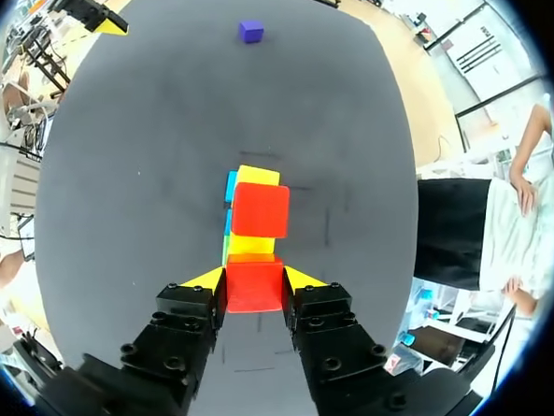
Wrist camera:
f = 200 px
**Question:** Tell me the distance from the camera to the placed red cube at [261, 210].
(1) 0.11 m
(2) 0.23 m
**Answer:** (1) 0.11 m

**Question:** How far is it from the spot at [151, 63] over to the placed red cube at [261, 210]?
(1) 0.06 m
(2) 0.30 m
(3) 0.18 m
(4) 0.11 m
**Answer:** (2) 0.30 m

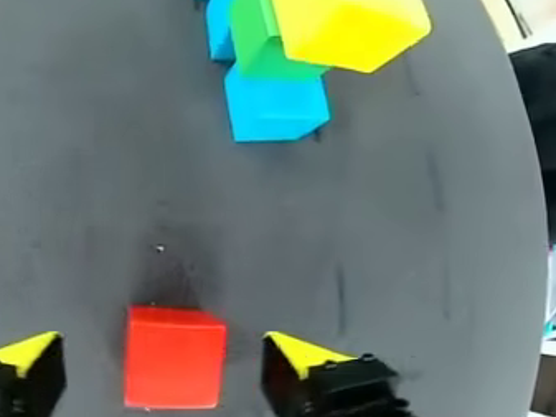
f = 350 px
**Question:** Tell me the distance from the camera to the loose red cube at [172, 358].
(1) 0.10 m
(2) 0.15 m
**Answer:** (1) 0.10 m

**Question:** How far is it from the loose red cube at [172, 358] over to the spot at [383, 243]?
(1) 0.08 m
(2) 0.04 m
(3) 0.12 m
(4) 0.05 m
**Answer:** (3) 0.12 m

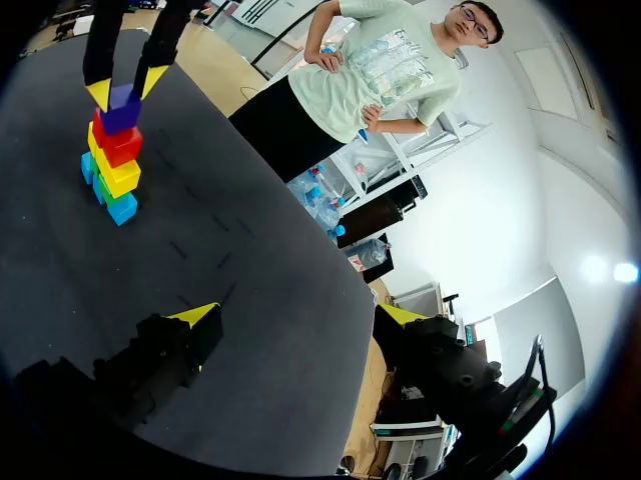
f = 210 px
**Question:** Tell me the distance from the camera to the spot at [458, 299].
(1) 2.07 m
(2) 1.04 m
**Answer:** (1) 2.07 m

**Question:** How far is it from the spot at [256, 380] over to the spot at [435, 239]?
(1) 2.20 m
(2) 3.15 m
**Answer:** (1) 2.20 m

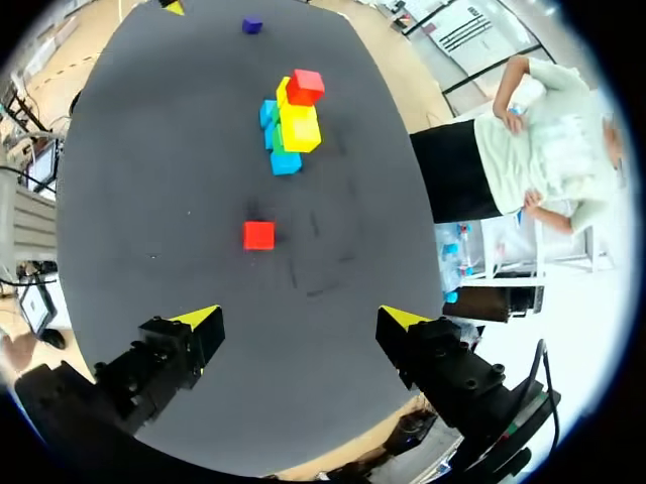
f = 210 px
**Question:** Tell me the distance from the camera to the loose red cube at [258, 235].
(1) 0.13 m
(2) 0.39 m
(3) 0.23 m
(4) 0.08 m
**Answer:** (3) 0.23 m

**Question:** How far is it from the loose red cube at [258, 235] over to the spot at [220, 289]?
(1) 0.04 m
(2) 0.08 m
**Answer:** (2) 0.08 m

